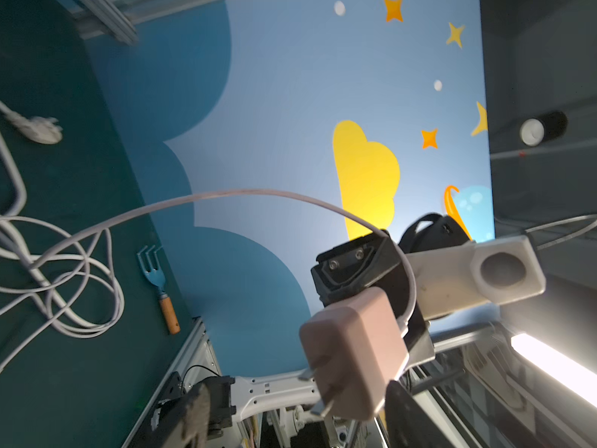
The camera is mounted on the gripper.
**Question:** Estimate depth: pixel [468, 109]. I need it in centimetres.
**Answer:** Somewhere near 67 cm.

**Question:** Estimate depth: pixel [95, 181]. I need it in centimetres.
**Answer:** Somewhere near 46 cm.

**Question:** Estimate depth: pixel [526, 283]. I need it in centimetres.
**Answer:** Somewhere near 16 cm.

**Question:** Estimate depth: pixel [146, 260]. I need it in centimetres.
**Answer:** Somewhere near 54 cm.

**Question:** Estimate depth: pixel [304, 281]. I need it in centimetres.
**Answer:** Somewhere near 73 cm.

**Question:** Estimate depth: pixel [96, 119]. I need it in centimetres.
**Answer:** Somewhere near 51 cm.

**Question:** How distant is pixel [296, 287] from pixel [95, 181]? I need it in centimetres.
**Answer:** Close to 51 cm.

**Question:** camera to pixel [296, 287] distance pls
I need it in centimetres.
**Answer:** The depth is 73 cm.

